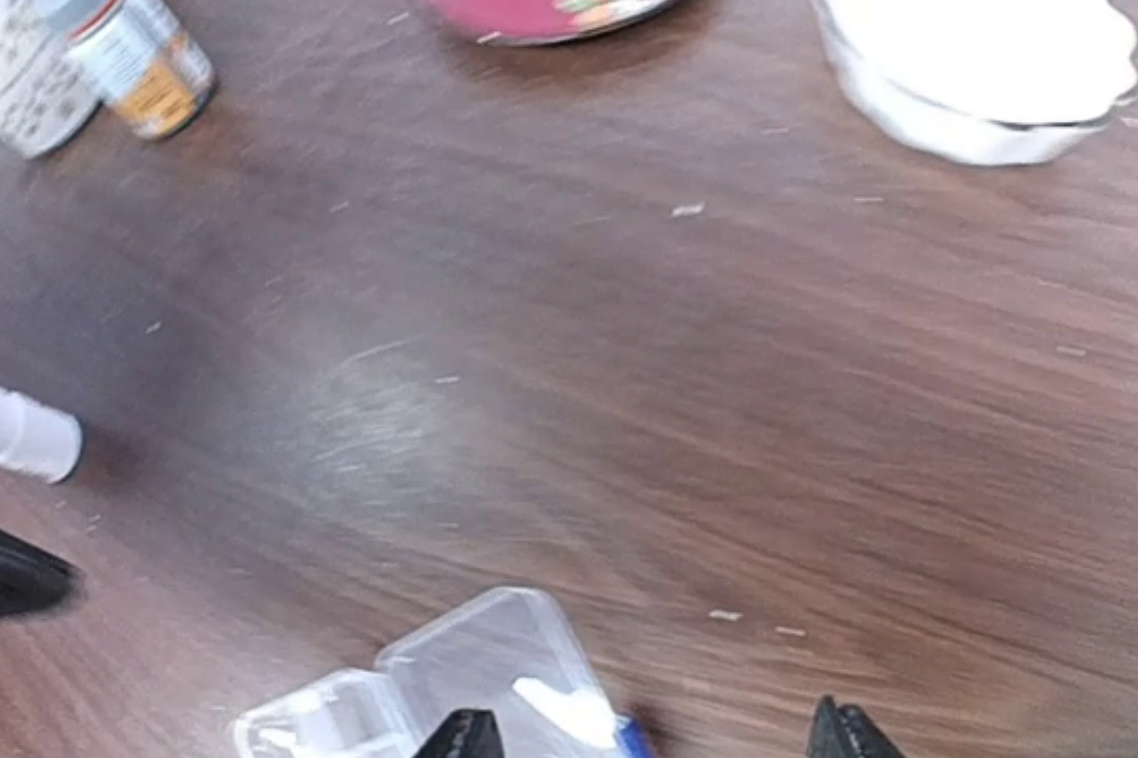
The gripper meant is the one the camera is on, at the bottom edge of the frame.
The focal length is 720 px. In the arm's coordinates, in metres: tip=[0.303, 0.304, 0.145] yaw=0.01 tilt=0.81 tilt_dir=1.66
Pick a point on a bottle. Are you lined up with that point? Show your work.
Bottle: pixel (134, 53)
Spot straight below the gripper: (693, 686)
Error right in the picture: about -0.261 m
Error up in the picture: about 0.267 m
Picture right, in the arm's axes = (cos(yaw), sin(yaw)) = (cos(0.01), sin(0.01)) = (1.000, 0.010)
Picture up, in the arm's axes = (-sin(yaw), cos(yaw)) = (-0.010, 1.000)
Move = error right * picture right + error up * picture up = -0.261 * (1.000, 0.010) + 0.267 * (-0.010, 1.000) = (-0.264, 0.264) m
Target = tip + move = (0.303, 0.304) + (-0.264, 0.264) = (0.039, 0.568) m
Length of the move = sqrt((-0.264)^2 + 0.264^2) = 0.373 m
Lined up (within 0.02 m)? 0.373 >= 0.02, so no
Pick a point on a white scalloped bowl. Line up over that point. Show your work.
White scalloped bowl: pixel (982, 47)
Spot straight below the gripper: (693, 686)
Error right in the picture: about 0.133 m
Error up in the picture: about 0.232 m
Picture right, in the arm's axes = (cos(yaw), sin(yaw)) = (cos(0.01), sin(0.01)) = (1.000, 0.010)
Picture up, in the arm's axes = (-sin(yaw), cos(yaw)) = (-0.010, 1.000)
Move = error right * picture right + error up * picture up = 0.133 * (1.000, 0.010) + 0.232 * (-0.010, 1.000) = (0.131, 0.233) m
Target = tip + move = (0.303, 0.304) + (0.131, 0.233) = (0.434, 0.537) m
Length of the move = sqrt(0.131^2 + 0.233^2) = 0.267 m
Lined up before the move (within 0.02 m)? 0.267 >= 0.02, so no
